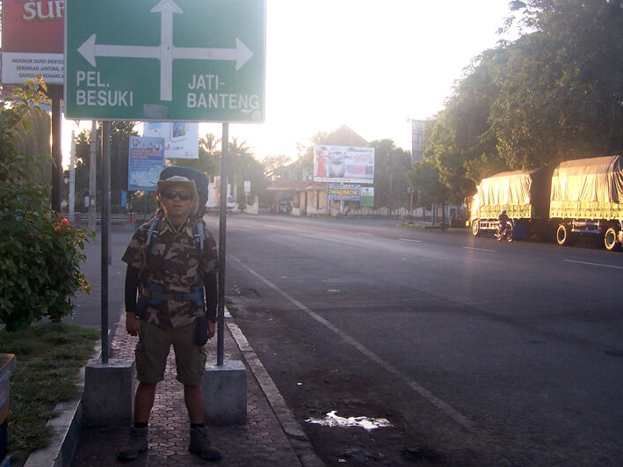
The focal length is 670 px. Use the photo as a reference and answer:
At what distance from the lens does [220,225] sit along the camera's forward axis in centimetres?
483

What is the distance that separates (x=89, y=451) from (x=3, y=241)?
1.74 m

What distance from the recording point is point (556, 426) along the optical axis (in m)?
4.93

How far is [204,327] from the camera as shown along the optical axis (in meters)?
4.05

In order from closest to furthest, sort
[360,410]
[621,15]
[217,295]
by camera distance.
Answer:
1. [217,295]
2. [360,410]
3. [621,15]

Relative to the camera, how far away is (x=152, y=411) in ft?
16.3

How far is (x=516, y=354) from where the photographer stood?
717 centimetres

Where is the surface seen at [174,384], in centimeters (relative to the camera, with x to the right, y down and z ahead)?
(-118, 130, 571)

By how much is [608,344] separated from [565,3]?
84.7 ft

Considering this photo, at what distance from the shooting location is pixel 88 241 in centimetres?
428

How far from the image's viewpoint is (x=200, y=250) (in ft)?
13.2

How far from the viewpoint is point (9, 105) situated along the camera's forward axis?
3.74 meters

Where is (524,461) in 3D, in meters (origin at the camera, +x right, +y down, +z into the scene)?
(1.36, 1.45, 4.29)

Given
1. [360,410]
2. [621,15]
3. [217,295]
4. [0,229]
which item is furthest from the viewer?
[621,15]

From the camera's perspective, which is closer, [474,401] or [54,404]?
[54,404]

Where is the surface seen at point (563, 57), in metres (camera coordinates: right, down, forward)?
(10.59, -7.39, 28.12)

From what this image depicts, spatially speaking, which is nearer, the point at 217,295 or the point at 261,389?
the point at 217,295

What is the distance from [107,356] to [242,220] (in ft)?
172

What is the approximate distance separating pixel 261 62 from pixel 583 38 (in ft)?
88.3

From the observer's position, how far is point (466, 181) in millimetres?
41919

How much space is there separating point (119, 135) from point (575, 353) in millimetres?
29776

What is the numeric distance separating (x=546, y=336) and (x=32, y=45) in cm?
685

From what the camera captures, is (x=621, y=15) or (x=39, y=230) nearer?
(x=39, y=230)
